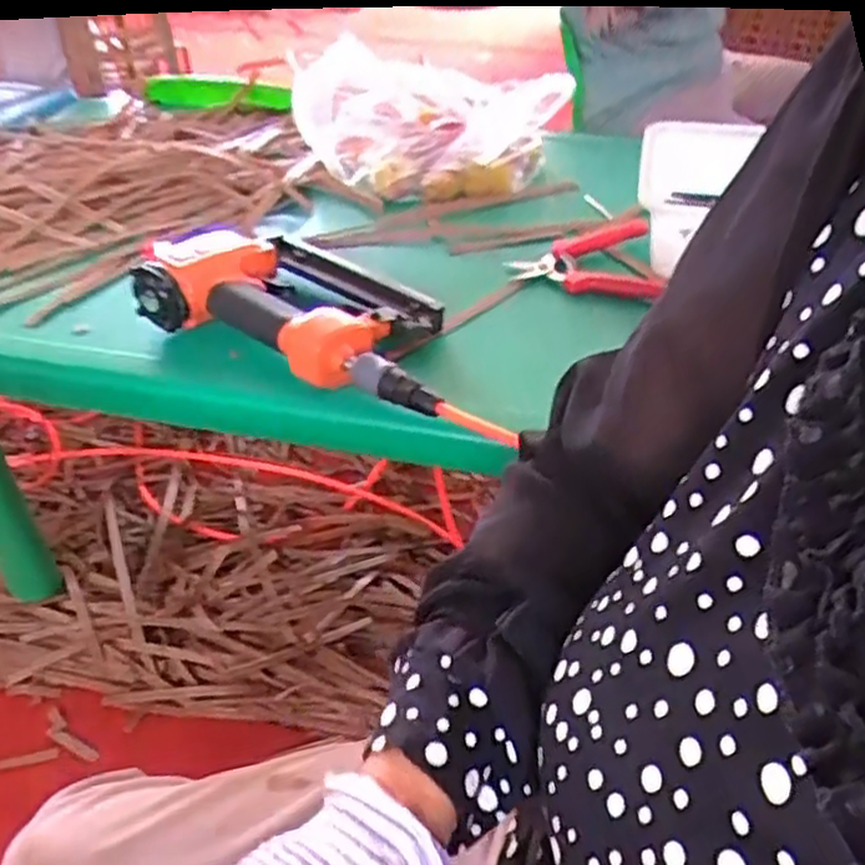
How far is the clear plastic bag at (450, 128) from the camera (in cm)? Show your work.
Edges: (291, 56), (564, 105)
True span ≈ 28.4 cm
Span in the image = √((564 − 291)² + (105 − 56)²) = 277 px
Focal length ≈ 810 px
Distance from the camera = focal length × true span ÷ span in the image = 810 × 28.4 ÷ 277 = 83.0 cm
